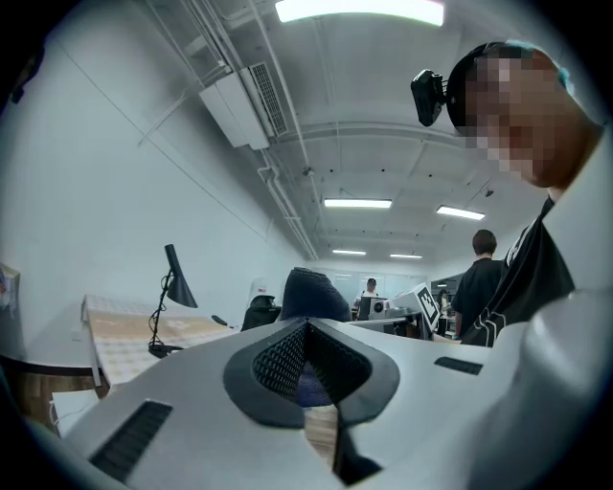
Operator: What's the z-distance of the spot at pixel 317,368 from the camera?
A: 18 centimetres B: 4 centimetres C: 9 centimetres D: 2 centimetres
Robot: C
Operator: Which of the two, the spot at pixel 410,155 or the spot at pixel 369,129, is further from the camera?
A: the spot at pixel 410,155 B: the spot at pixel 369,129
Robot: A
Operator: Using depth, how far is the spot at pixel 410,155 from the spot at pixel 246,212?
A: 474 centimetres B: 317 centimetres
Robot: B
